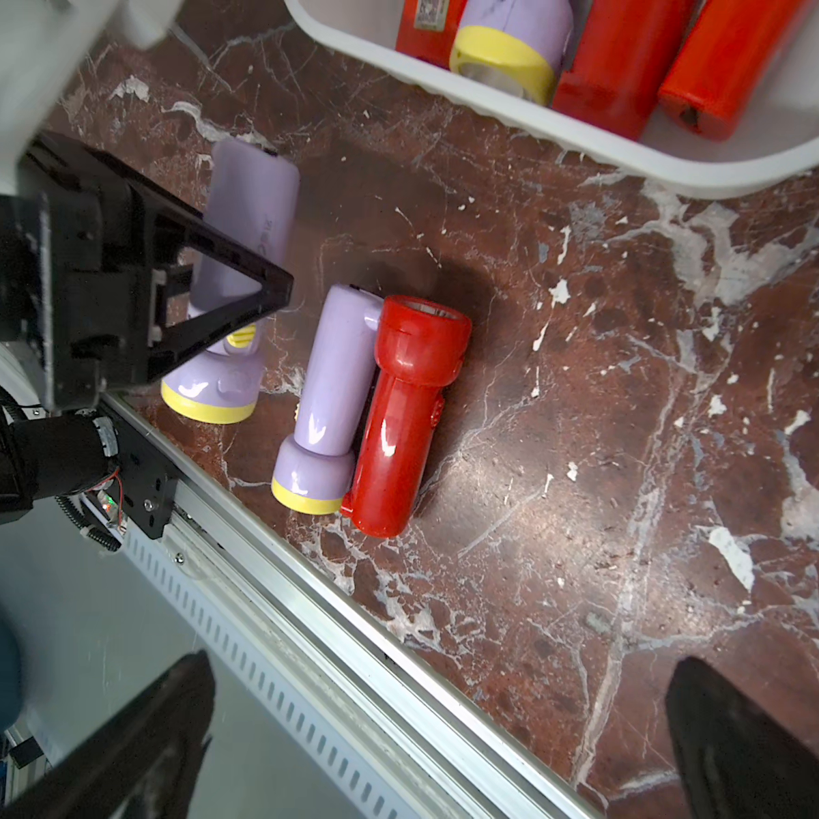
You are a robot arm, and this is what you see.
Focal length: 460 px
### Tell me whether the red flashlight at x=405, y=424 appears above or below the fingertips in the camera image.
Above.

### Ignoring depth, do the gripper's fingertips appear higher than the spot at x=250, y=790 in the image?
Yes.

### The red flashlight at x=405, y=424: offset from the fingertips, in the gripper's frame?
Left by 1.7 cm, down by 2.3 cm, forward by 14.5 cm.

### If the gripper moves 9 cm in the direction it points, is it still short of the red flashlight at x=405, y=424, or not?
Yes.

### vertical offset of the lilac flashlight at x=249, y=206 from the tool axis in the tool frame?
Up by 7.3 cm.

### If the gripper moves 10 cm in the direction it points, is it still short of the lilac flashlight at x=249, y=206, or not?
Yes.

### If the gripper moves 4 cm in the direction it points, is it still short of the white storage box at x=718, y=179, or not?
Yes.

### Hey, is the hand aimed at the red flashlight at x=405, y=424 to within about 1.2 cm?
No.

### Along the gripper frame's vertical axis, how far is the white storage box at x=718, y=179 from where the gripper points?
Up by 8.4 cm.

